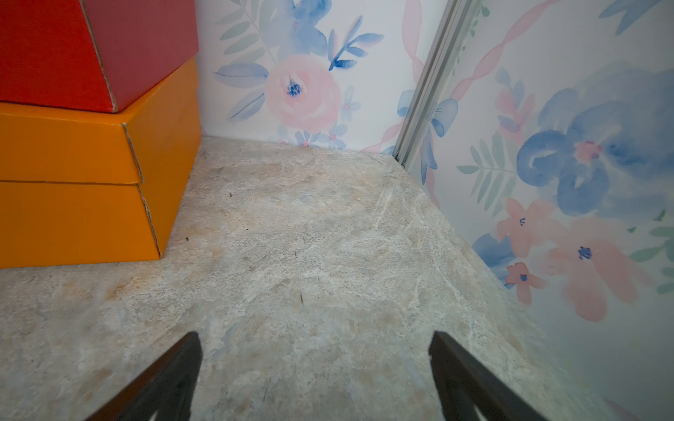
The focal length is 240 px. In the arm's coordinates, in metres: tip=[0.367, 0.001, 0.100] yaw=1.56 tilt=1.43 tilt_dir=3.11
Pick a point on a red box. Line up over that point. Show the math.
Red box: pixel (73, 47)
Where the gripper would land: below the image
Gap right in the image ~ -0.145 m
Gap up in the image ~ 0.096 m
Image right, in the arm's axes = (cos(yaw), sin(yaw)) = (cos(1.56), sin(1.56)) = (0.011, 1.000)
Image up, in the arm's axes = (-sin(yaw), cos(yaw)) = (-1.000, 0.011)
Move = gap right * image right + gap up * image up = -0.145 * (0.011, 1.000) + 0.096 * (-1.000, 0.011) = (-0.098, -0.144) m
Target = tip + move = (0.367, 0.001) + (-0.098, -0.144) = (0.269, -0.143) m
Length of the move = sqrt((-0.098)**2 + (-0.144)**2) = 0.174 m
Lined up before moving (within 0.02 m)? 0.174 >= 0.02, so no
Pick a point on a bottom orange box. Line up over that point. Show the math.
Bottom orange box: pixel (81, 181)
Where the gripper would land: below the image
Gap right in the image ~ -0.161 m
Gap up in the image ~ 0.087 m
Image right, in the arm's axes = (cos(yaw), sin(yaw)) = (cos(1.56), sin(1.56)) = (0.011, 1.000)
Image up, in the arm's axes = (-sin(yaw), cos(yaw)) = (-1.000, 0.011)
Move = gap right * image right + gap up * image up = -0.161 * (0.011, 1.000) + 0.087 * (-1.000, 0.011) = (-0.089, -0.160) m
Target = tip + move = (0.367, 0.001) + (-0.089, -0.160) = (0.278, -0.159) m
Length of the move = sqrt((-0.089)**2 + (-0.160)**2) = 0.183 m
Lined up before moving (within 0.02 m)? 0.183 >= 0.02, so no
